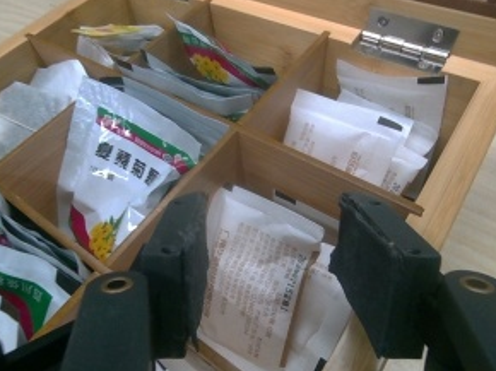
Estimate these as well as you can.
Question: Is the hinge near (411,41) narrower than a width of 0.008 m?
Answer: No

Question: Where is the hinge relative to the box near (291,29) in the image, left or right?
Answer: Right

